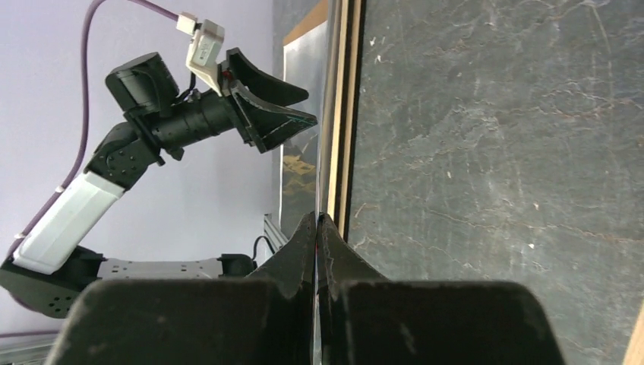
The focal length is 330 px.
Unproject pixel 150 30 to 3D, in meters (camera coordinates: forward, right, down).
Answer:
(0.769, -0.401, -0.363)

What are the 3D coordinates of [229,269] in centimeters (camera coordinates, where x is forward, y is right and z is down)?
(61.6, -17.0, 16.1)

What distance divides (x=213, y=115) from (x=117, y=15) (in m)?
0.546

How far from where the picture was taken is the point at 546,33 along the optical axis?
0.594 ft

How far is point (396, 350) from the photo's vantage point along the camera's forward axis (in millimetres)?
30

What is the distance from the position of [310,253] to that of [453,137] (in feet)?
0.632

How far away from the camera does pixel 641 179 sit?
0.145 m

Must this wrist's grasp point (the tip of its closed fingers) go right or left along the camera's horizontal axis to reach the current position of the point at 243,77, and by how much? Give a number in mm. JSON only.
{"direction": "left", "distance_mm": 103}

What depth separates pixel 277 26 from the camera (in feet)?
2.433

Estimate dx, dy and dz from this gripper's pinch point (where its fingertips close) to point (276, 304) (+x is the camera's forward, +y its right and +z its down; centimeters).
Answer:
(-11.0, -0.4, -0.2)

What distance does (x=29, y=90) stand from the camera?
0.713 metres

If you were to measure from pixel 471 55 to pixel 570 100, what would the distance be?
0.080 meters

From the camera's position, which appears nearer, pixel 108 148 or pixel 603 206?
pixel 603 206

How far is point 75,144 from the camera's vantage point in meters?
0.763

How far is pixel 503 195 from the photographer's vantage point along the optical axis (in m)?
0.210

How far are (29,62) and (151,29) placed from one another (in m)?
0.261

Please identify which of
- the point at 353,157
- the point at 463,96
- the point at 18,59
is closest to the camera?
the point at 463,96

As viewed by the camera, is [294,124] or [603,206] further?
[294,124]

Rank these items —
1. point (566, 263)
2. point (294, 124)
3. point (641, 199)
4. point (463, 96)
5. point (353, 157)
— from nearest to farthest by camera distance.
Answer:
point (641, 199) → point (566, 263) → point (463, 96) → point (353, 157) → point (294, 124)

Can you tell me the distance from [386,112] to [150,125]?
29.6 cm

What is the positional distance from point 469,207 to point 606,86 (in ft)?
0.352

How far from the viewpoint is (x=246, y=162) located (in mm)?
911

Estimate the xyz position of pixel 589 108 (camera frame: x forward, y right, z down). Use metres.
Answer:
(0.163, 0.135, -0.038)

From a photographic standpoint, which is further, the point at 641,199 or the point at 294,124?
the point at 294,124

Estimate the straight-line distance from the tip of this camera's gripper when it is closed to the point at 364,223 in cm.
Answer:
24.3

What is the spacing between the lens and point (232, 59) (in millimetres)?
428

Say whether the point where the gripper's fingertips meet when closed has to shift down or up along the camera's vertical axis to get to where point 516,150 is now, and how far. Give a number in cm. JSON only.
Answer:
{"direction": "up", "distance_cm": 3.7}
